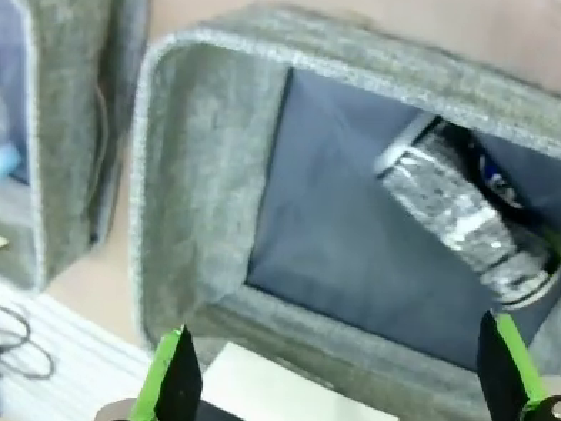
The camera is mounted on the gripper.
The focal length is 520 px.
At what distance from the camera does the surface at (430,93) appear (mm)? Approximately 188 millimeters
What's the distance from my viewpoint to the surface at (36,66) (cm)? Approximately 24.9 centimeters
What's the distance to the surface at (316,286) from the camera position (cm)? Approximately 35.5 centimeters
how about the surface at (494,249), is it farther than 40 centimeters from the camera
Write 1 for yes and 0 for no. 0
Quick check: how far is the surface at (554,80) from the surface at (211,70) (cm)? Approximately 19.4 centimeters
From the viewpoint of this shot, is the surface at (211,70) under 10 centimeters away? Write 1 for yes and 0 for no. 0
